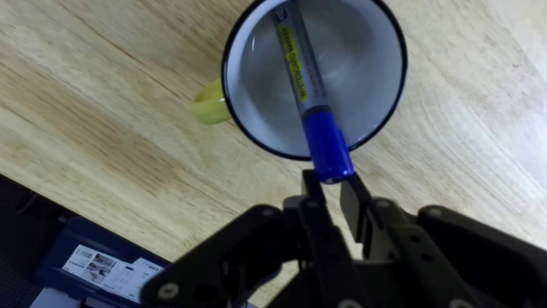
**Question:** Is the separation between the marker at (304, 73) and the camera under 24 centimeters?
**Answer:** Yep.

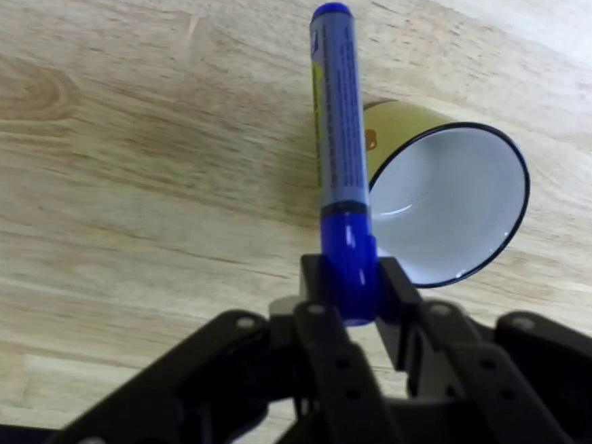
**Question:** Is the separation between the cup at (409, 125) and the camera under 18 centimeters?
**Answer:** Nope.

